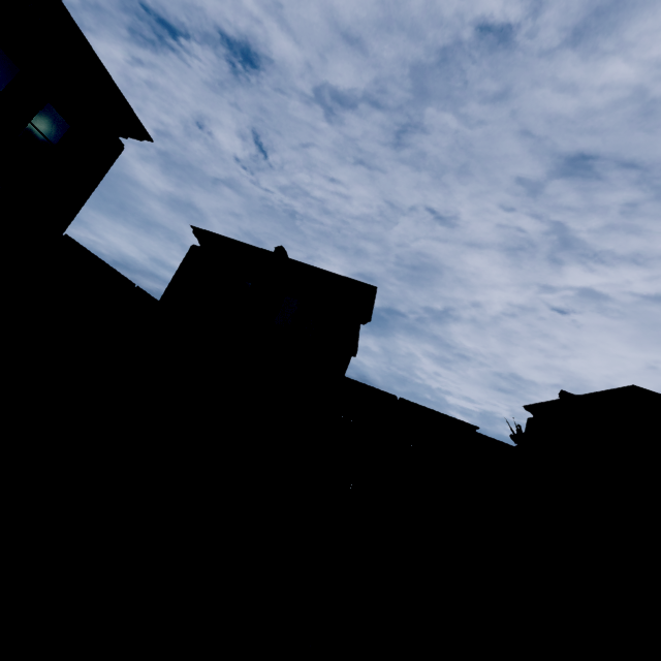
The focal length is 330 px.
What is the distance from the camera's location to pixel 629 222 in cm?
7538

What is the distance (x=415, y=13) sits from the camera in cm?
7794

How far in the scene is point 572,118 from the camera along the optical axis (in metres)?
76.6

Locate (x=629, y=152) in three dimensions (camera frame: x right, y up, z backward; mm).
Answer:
(66664, 39722, -73688)

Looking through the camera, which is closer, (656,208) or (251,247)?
(251,247)

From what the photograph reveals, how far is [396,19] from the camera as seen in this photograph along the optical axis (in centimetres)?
7862

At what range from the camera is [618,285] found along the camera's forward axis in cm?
7681

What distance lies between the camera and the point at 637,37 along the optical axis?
69.0 metres

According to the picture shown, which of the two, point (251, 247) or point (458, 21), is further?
point (458, 21)

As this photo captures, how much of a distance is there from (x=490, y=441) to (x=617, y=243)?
87253 millimetres

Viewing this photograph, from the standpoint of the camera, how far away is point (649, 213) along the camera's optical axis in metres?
73.8

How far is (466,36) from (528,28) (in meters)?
13.1

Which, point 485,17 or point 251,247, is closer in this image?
point 251,247

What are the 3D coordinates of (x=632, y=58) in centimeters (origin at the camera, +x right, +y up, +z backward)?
(6410, 5774, -7012)

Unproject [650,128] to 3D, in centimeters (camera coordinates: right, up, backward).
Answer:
(6927, 4376, -7162)

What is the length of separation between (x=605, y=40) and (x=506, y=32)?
20.3 metres

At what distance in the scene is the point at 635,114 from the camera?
7212cm

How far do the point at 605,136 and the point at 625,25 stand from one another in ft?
68.3

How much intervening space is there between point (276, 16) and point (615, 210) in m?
92.0

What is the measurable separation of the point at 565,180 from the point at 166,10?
333 feet

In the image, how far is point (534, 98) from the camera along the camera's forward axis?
7788 centimetres
